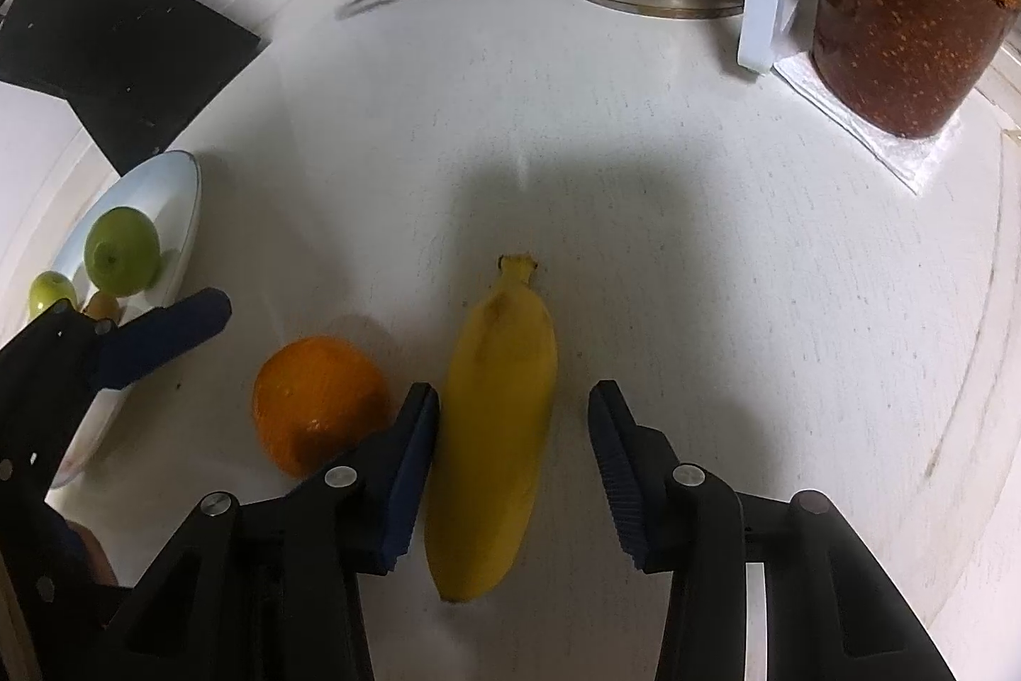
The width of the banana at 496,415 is 2.9 cm.
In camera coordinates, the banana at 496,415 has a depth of 10.7 cm.
